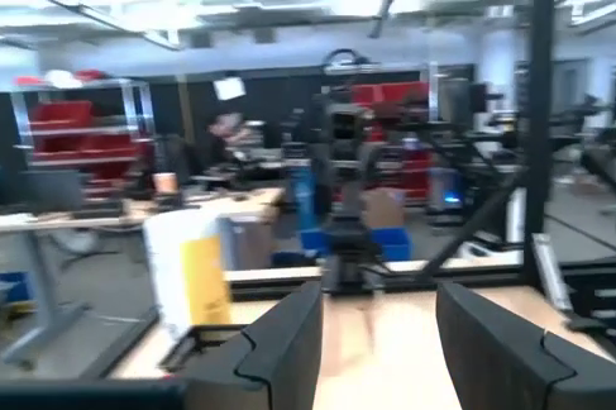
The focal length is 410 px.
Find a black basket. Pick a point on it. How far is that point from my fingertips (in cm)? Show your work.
Where the fingertips would meet: pixel (382, 303), depth ≈ 11.0 cm
Black basket: pixel (205, 337), depth ≈ 61.4 cm
Forward = object depth - fingertip depth = 61.4 - 11.0 = 50.4 cm
Right of the fingertips ≈ -22.0 cm
Down from the fingertips ≈ 14.0 cm
Distance = √(forward² + right² + down²) = √(50.4² + (-22.0)² + 14.0²) = 56.7 cm
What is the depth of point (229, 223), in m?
2.565
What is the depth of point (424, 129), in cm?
332.1
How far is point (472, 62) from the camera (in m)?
4.658
